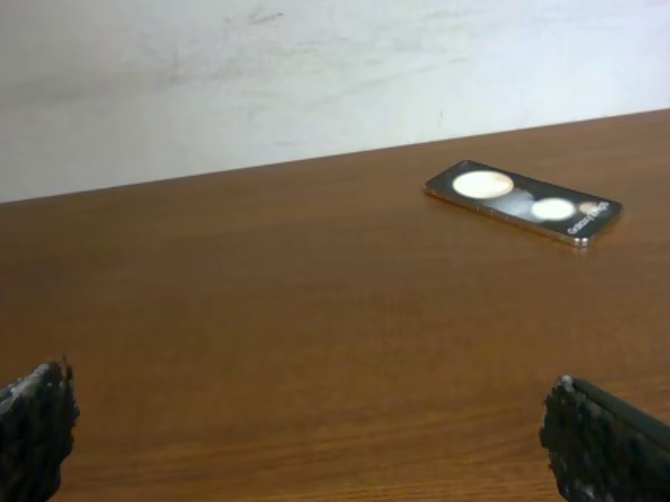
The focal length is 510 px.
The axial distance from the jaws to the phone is 32.1 cm.
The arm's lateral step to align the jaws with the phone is 20.5 cm to the right.
